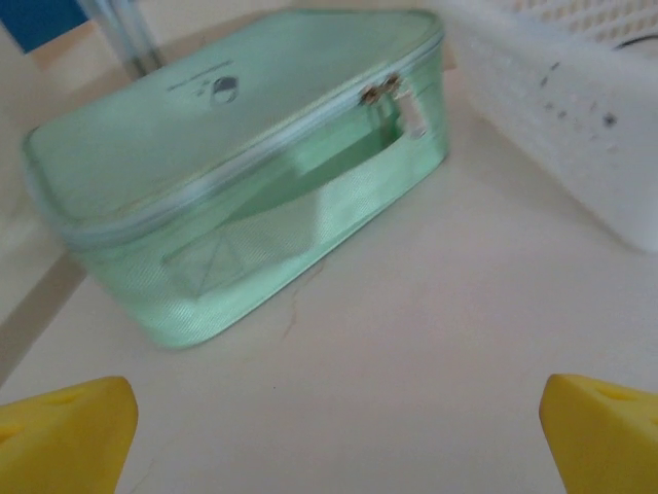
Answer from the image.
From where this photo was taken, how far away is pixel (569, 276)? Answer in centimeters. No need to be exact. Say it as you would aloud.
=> Nineteen centimetres.
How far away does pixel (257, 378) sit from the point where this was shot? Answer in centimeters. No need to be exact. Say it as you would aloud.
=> Twenty centimetres.
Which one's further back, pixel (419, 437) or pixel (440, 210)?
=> Pixel (440, 210).
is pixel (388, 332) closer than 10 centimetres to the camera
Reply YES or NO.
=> NO.
